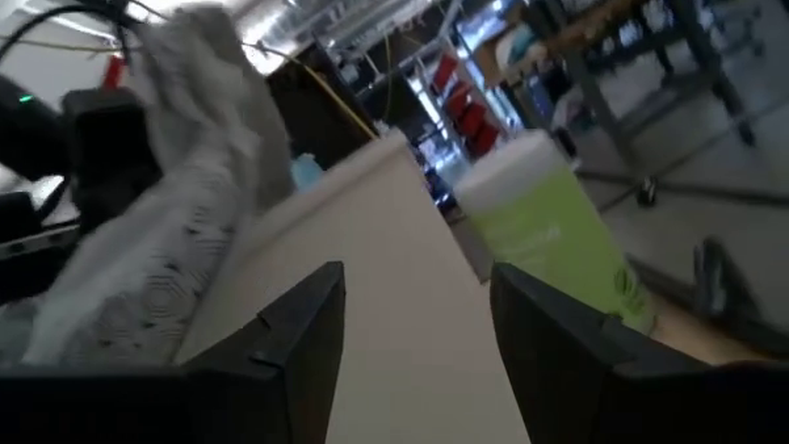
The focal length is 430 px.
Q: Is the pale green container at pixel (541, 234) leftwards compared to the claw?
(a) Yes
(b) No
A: b
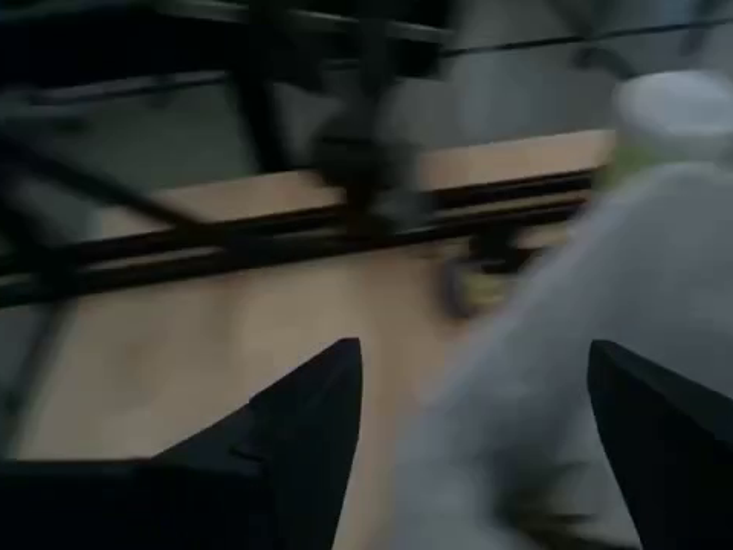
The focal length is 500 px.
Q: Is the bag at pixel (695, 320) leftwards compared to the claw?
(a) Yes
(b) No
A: b
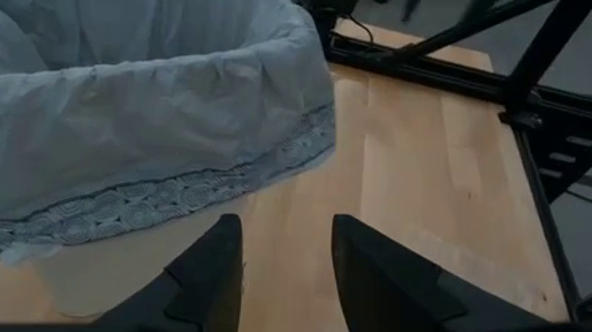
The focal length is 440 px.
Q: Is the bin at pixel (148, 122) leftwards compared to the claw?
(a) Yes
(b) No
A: a
